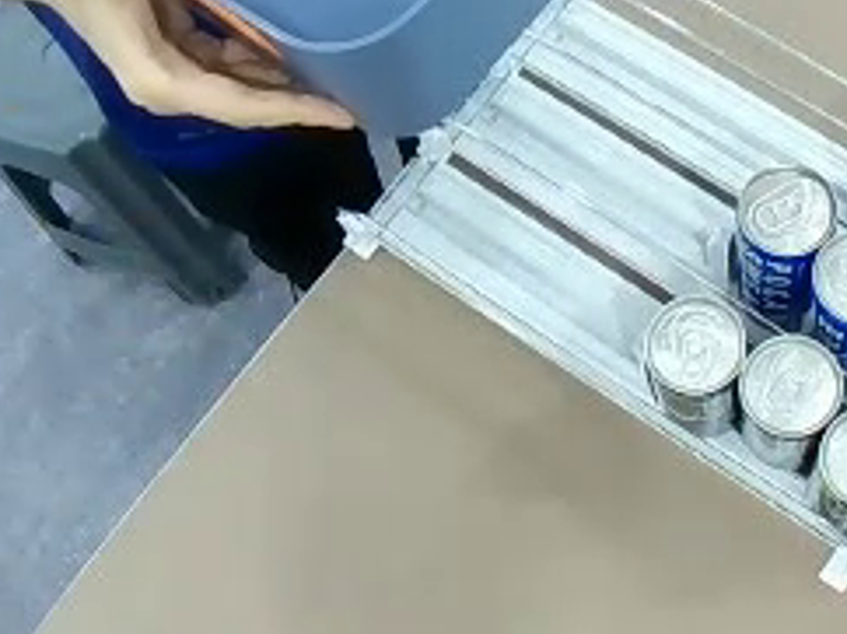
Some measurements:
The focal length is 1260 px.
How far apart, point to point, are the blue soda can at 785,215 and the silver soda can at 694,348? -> Approximately 0.081 metres.
